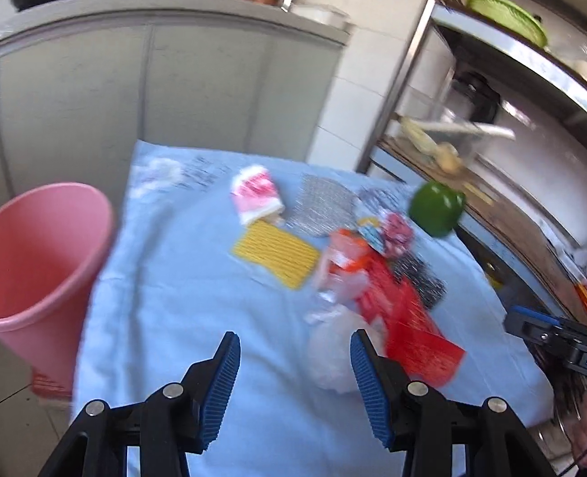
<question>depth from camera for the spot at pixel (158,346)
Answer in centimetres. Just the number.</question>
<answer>18.3</answer>
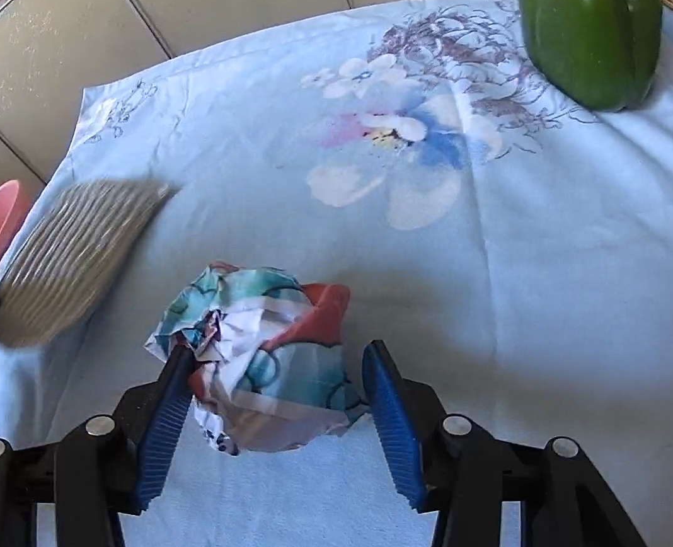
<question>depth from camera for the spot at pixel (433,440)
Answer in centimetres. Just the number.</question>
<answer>7.6</answer>
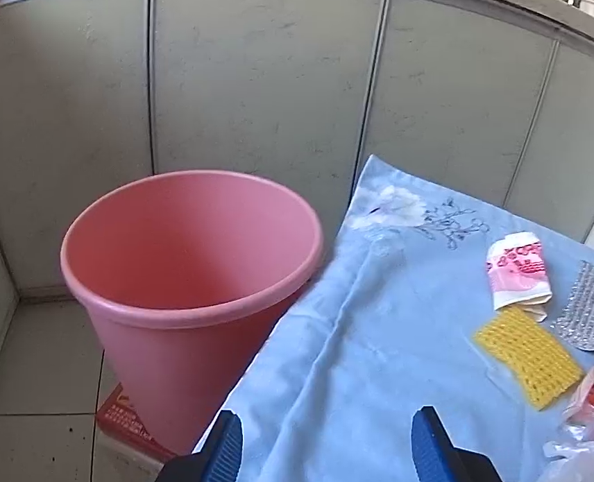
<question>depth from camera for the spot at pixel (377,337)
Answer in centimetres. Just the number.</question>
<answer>28.3</answer>
